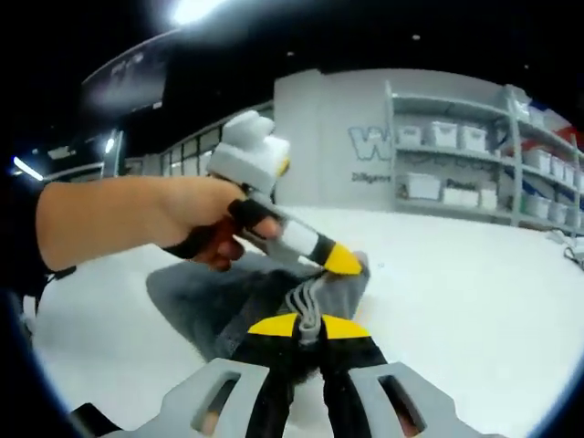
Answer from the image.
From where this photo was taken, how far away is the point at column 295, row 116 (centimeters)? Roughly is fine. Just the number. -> 247
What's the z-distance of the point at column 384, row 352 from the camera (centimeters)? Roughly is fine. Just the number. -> 15
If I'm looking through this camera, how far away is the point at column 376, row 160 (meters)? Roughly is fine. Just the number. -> 2.30
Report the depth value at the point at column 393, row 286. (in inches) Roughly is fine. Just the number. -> 10
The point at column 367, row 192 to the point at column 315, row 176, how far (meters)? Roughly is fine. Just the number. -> 0.75
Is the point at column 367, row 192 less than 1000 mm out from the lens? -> no
